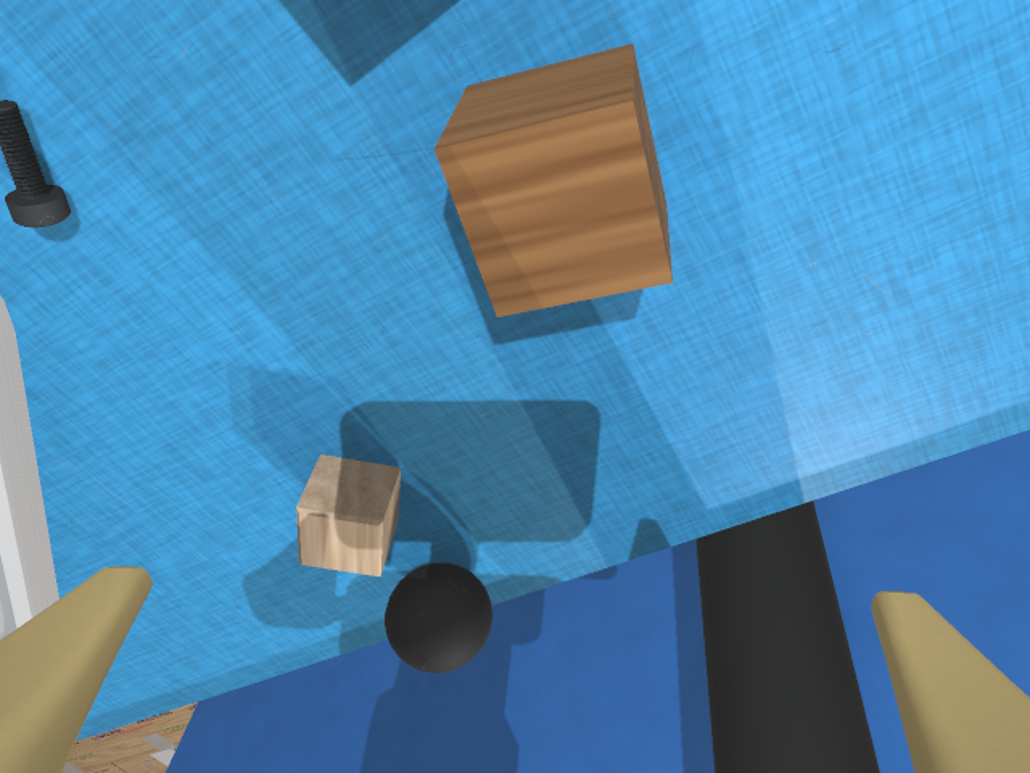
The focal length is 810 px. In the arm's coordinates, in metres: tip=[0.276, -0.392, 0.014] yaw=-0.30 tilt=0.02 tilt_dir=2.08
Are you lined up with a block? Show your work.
Block: pixel (559, 182)
Spot straight below the gripper: (562, 231)
Offset right in the image ≈ -0.001 m
Offset up in the image ≈ 0.012 m
Image right, in the arm's axes = (cos(yaw), sin(yaw)) = (cos(-0.30), sin(-0.30)) = (0.955, -0.296)
Image up, in the arm's axes = (-sin(yaw), cos(yaw)) = (0.296, 0.955)
Move = offset right × image right + offset up × image up = -0.001 × (0.955, -0.296) + 0.012 × (0.296, 0.955) = (0.003, 0.012) m
Target = tip + move = (0.276, -0.392) + (0.003, 0.012) = (0.279, -0.380) m
Distance to move = √(0.003² + 0.012²) = 0.012 m
Lined up (within 0.02 m)? 0.012 < 0.02, so yes
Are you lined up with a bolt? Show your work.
Bolt: pixel (26, 171)
Spot straight below the gripper: (562, 231)
Offset right in the image ≈ -0.155 m
Offset up in the image ≈ -0.005 m (measured parallel to the ground, though from here the point appears above the landing spot)
Image right, in the arm's axes = (cos(yaw), sin(yaw)) = (cos(-0.30), sin(-0.30)) = (0.955, -0.296)
Image up, in the arm's axes = (-sin(yaw), cos(yaw)) = (0.296, 0.955)
Move = offset right × image right + offset up × image up = -0.155 × (0.955, -0.296) + (-0.005) × (0.296, 0.955) = (-0.150, 0.041) m
Target = tip + move = (0.276, -0.392) + (-0.150, 0.041) = (0.126, -0.351) m
Distance to move = √((-0.150)² + 0.041²) = 0.156 m
Lined up (within 0.02 m)? 0.156 ≥ 0.02, so no
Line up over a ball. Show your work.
Ball: pixel (438, 617)
Spot straight below the gripper: (562, 231)
Offset right in the image ≈ -0.049 m
Offset up in the image ≈ -0.168 m
Image right, in the arm's axes = (cos(yaw), sin(yaw)) = (cos(-0.30), sin(-0.30)) = (0.955, -0.296)
Image up, in the arm's axes = (-sin(yaw), cos(yaw)) = (0.296, 0.955)
Move = offset right × image right + offset up × image up = -0.049 × (0.955, -0.296) + (-0.168) × (0.296, 0.955) = (-0.097, -0.146) m
Target = tip + move = (0.276, -0.392) + (-0.097, -0.146) = (0.179, -0.538) m
Distance to move = √((-0.097)² + (-0.146)²) = 0.175 m
Lined up before moving (within 0.02 m)? 0.175 ≥ 0.02, so no
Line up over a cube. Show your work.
Cube: pixel (348, 516)
Spot straight below the gripper: (562, 231)
Offset right in the image ≈ -0.077 m
Offset up in the image ≈ -0.120 m
Image right, in the arm's axes = (cos(yaw), sin(yaw)) = (cos(-0.30), sin(-0.30)) = (0.955, -0.296)
Image up, in the arm's axes = (-sin(yaw), cos(yaw)) = (0.296, 0.955)
Move = offset right × image right + offset up × image up = -0.077 × (0.955, -0.296) + (-0.120) × (0.296, 0.955) = (-0.109, -0.092) m
Target = tip + move = (0.276, -0.392) + (-0.109, -0.092) = (0.167, -0.484) m
Distance to move = √((-0.109)² + (-0.092)²) = 0.143 m
Lined up before moving (within 0.02 m)? 0.143 ≥ 0.02, so no
